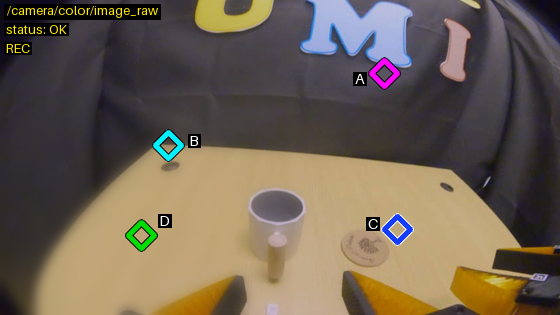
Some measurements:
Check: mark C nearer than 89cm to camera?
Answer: Yes
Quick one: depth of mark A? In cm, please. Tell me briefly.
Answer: It's about 63.2cm away.
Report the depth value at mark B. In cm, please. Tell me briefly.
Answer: Roughly 75.0cm from the viewpoint.
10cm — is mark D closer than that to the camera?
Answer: No
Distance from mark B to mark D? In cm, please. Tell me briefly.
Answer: Around 50.0cm, point to point.
